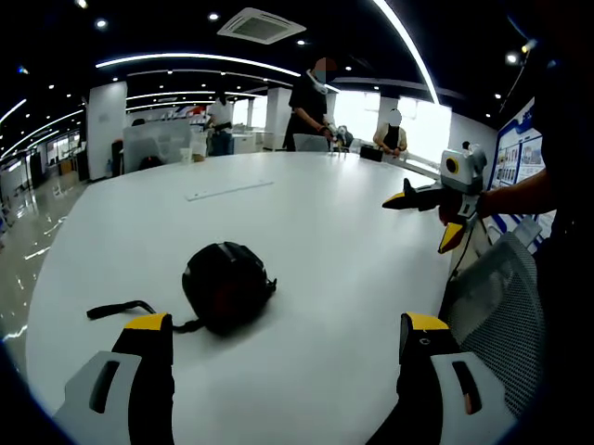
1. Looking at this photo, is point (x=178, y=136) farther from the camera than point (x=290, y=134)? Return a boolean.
false
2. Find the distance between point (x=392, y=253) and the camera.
35.3 cm
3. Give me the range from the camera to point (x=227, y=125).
267.5 cm
